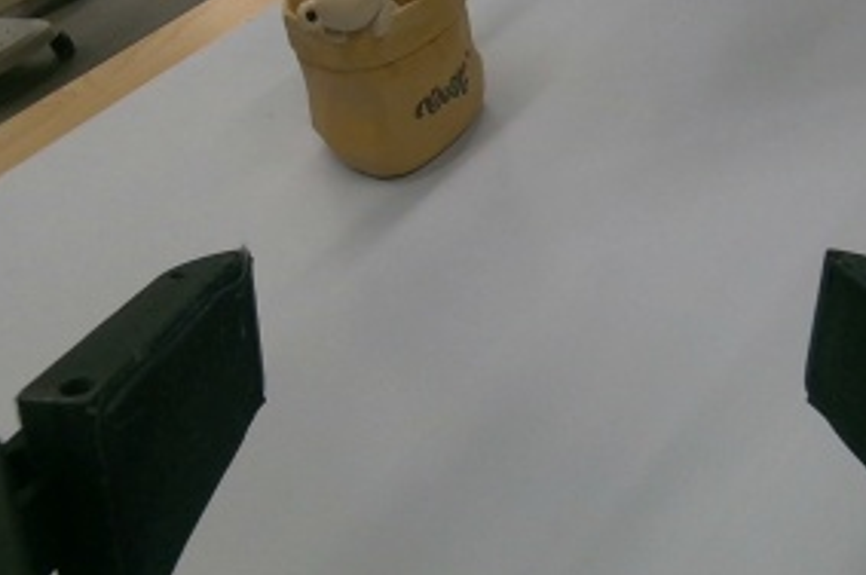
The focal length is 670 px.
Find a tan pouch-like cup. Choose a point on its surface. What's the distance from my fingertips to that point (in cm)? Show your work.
Where the fingertips would meet: at (523, 288), depth ≈ 11.4 cm
Tan pouch-like cup: at (396, 84), depth ≈ 27.4 cm
Ahead = object depth − fingertip depth = 27.4 − 11.4 = 16.0 cm
Right of the fingertips ≈ -3.9 cm
Down from the fingertips ≈ -7.4 cm
Total distance = √(ahead² + right² + down²) = √(16.0² + (-3.9)² + (-7.4)²) = 18.1 cm
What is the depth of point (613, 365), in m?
0.232
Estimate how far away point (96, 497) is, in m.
0.062
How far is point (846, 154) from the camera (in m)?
0.273
